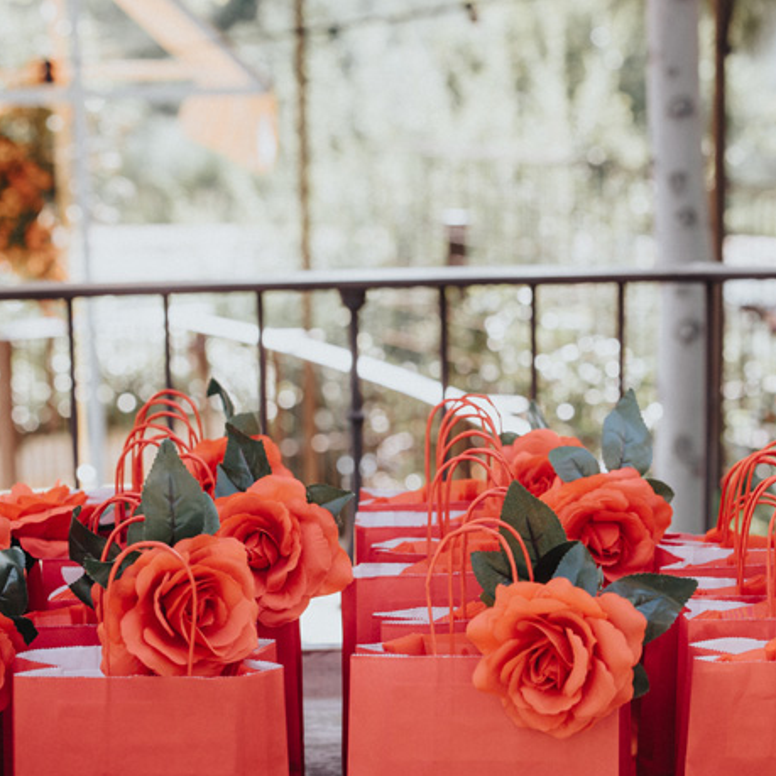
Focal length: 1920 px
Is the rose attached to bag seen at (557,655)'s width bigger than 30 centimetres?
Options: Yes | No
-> No
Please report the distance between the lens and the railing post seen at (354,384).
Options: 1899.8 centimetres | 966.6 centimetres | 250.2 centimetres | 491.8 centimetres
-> 250.2 centimetres
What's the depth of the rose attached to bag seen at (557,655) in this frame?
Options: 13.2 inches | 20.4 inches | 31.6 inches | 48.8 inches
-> 48.8 inches
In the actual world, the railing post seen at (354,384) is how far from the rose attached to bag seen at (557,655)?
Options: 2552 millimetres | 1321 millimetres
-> 1321 millimetres
